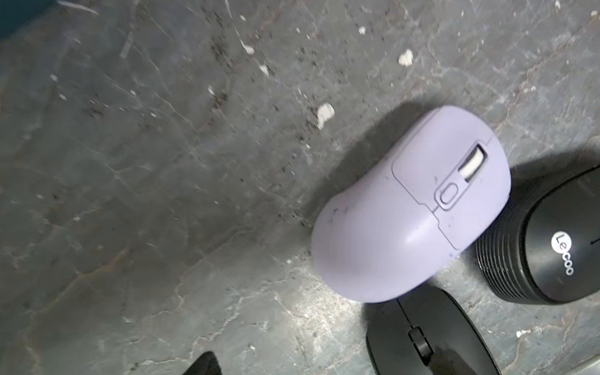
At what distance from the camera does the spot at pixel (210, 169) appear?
7.0 inches.
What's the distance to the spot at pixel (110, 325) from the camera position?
7.4 inches.
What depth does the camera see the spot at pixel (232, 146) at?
6.9 inches.
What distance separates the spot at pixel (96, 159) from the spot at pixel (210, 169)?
2.4 inches.
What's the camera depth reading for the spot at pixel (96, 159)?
7.1 inches.
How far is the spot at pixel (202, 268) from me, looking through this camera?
7.2 inches.
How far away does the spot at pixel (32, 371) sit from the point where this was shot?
7.6 inches.
